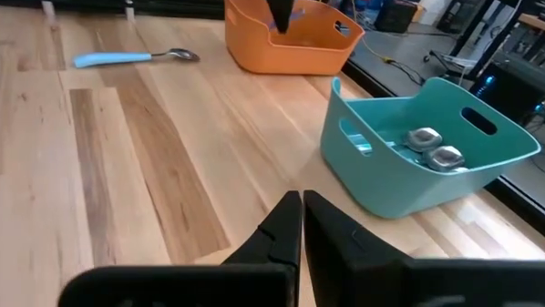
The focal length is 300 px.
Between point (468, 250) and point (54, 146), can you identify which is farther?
point (468, 250)

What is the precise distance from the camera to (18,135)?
0.821 feet

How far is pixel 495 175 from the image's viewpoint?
0.29m

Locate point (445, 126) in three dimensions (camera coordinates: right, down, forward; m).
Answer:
(0.224, -0.036, 0.381)

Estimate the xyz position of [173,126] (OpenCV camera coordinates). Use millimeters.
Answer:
(-102, -28, 307)

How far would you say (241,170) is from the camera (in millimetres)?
283

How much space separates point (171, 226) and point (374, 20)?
4.52 m

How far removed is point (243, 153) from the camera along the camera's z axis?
302 millimetres

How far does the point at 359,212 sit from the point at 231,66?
0.923 ft

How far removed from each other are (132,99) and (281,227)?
0.30 metres

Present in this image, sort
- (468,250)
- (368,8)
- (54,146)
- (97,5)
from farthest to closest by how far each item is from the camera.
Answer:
(368,8)
(97,5)
(468,250)
(54,146)

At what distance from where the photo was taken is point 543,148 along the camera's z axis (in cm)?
253.5

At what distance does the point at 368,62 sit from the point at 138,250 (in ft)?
10.60

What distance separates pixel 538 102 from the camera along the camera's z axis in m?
2.18

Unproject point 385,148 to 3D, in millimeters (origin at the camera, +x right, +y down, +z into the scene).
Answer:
(88, -4, 232)

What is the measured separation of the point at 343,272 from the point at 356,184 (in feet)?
0.73

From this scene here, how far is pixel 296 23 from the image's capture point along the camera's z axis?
0.54 m

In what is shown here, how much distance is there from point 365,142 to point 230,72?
0.23 metres

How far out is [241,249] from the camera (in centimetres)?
6.4

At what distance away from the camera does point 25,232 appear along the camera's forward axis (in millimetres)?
193

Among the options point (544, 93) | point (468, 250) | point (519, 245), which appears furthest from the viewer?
point (544, 93)

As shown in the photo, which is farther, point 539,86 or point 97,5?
point 539,86

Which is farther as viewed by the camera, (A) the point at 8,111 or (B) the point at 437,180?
(A) the point at 8,111
